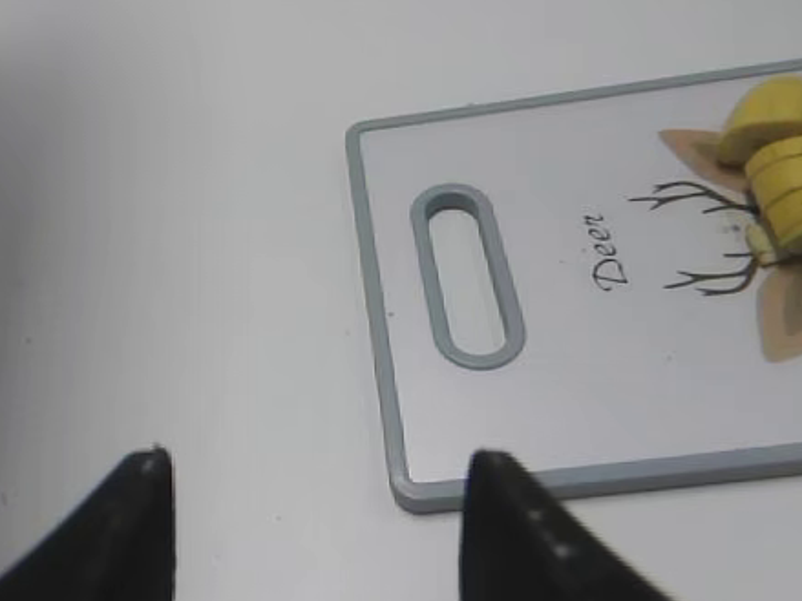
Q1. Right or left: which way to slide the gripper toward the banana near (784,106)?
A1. Right

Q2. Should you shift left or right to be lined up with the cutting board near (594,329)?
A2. Right

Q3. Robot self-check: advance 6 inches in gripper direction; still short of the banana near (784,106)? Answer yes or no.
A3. Yes

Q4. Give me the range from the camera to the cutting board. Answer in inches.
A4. 15.3 inches

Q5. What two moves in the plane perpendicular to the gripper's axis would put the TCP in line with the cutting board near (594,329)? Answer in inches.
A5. Right by 4.9 inches, then down by 3.3 inches

